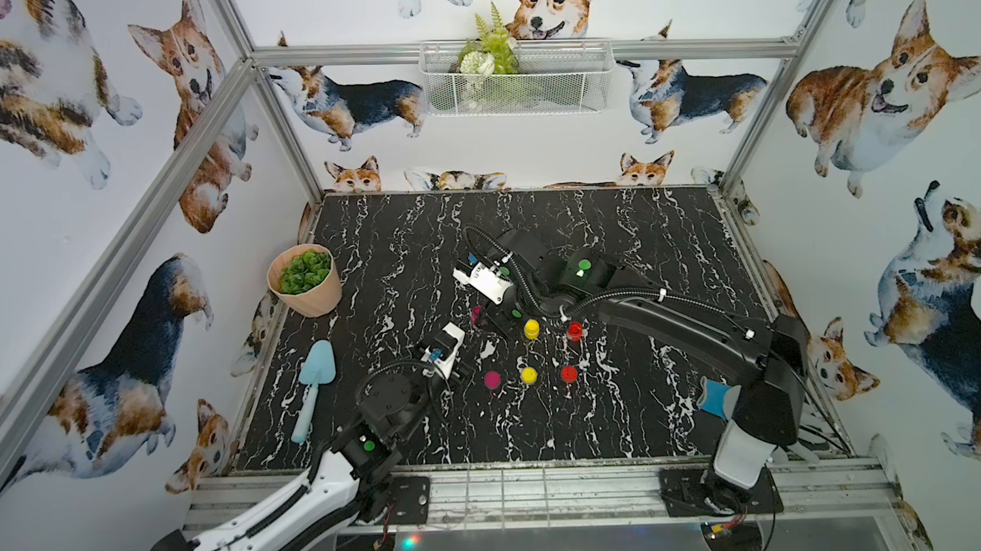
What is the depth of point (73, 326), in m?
0.52
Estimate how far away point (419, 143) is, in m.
1.16
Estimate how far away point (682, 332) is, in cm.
48.0
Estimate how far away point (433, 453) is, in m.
0.81
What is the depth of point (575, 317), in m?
0.53
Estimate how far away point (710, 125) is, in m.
1.13
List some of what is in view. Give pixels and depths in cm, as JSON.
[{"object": "green moss plant", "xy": [307, 269], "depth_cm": 92.7}, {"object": "green fern plant", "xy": [493, 51], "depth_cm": 83.9}, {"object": "aluminium front rail", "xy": [630, 502], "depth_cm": 75.6}, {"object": "white wire mesh basket", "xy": [574, 75], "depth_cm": 86.3}, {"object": "beige paper plant pot", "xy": [313, 301], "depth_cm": 90.5}]
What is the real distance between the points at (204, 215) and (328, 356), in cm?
36.6
